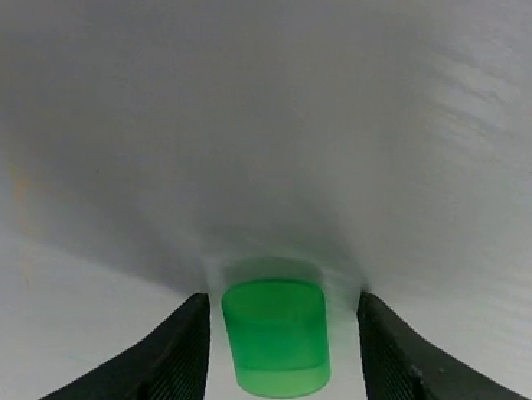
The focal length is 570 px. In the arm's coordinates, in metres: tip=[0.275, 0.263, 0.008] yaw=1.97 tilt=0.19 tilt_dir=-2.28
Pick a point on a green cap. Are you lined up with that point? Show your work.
Green cap: pixel (274, 316)
Where the gripper would land: (282, 304)
Error right in the image ≈ -0.001 m
Error up in the image ≈ 0.006 m, ignoring height (the point only appears below the landing spot because of the viewpoint)
Image right, in the arm's axes = (cos(yaw), sin(yaw)) = (cos(1.97), sin(1.97)) = (-0.389, 0.921)
Image up, in the arm's axes = (-sin(yaw), cos(yaw)) = (-0.921, -0.389)
Move = error right * image right + error up * image up = -0.001 * (-0.389, 0.921) + 0.006 * (-0.921, -0.389) = (-0.005, -0.003) m
New position = tip + move = (0.275, 0.263) + (-0.005, -0.003) = (0.270, 0.260) m
Distance to move = sqrt((-0.005)^2 + (-0.003)^2) = 0.006 m
Lined up (within 0.02 m)? 0.006 < 0.02, so yes
